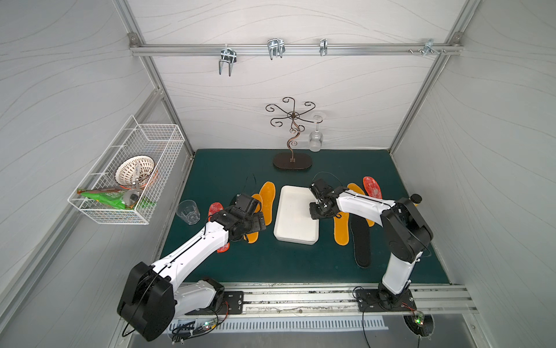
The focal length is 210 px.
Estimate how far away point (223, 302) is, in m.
0.745
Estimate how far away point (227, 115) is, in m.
1.077
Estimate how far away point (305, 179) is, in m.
1.123
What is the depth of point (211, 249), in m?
0.527
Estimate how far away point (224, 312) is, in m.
0.726
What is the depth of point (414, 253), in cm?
49.2
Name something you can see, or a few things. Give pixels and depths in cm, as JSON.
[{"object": "hanging wine glass", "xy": [316, 137], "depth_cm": 99.0}, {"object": "green plastic item", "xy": [112, 197], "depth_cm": 56.6}, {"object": "white wire basket", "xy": [127, 183], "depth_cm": 65.6}, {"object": "white plastic strainer", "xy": [124, 175], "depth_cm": 66.6}, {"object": "brown metal glass rack", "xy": [282, 161], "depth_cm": 118.3}, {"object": "clear plastic cup", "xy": [181, 207], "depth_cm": 94.5}]
